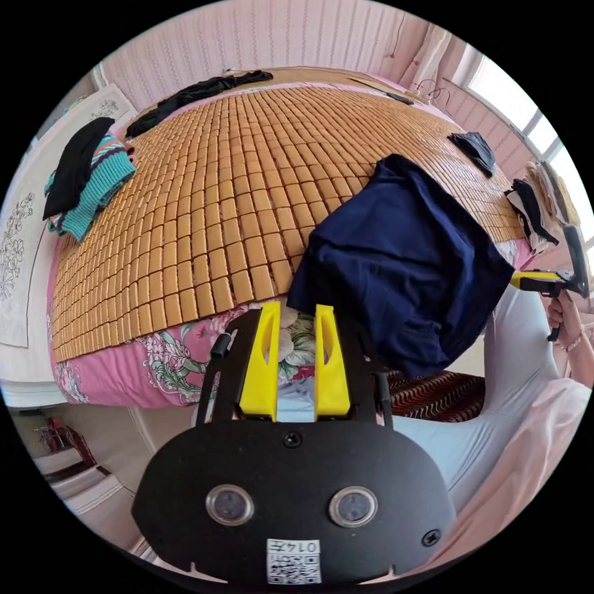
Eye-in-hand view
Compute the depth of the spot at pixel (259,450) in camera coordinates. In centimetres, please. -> The spot at pixel (259,450) sits 4.2 cm from the camera.
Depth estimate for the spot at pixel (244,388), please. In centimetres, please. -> From the viewpoint of this photo, the spot at pixel (244,388) is 6.6 cm away.
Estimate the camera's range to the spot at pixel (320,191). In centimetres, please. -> The camera sees the spot at pixel (320,191) at a depth of 21.7 cm.
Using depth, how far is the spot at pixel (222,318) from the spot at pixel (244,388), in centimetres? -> The vector from the spot at pixel (222,318) to the spot at pixel (244,388) has a length of 13.5 cm.
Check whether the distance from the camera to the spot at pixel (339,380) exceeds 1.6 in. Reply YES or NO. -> YES
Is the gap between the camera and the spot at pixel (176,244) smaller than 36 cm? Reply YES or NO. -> YES
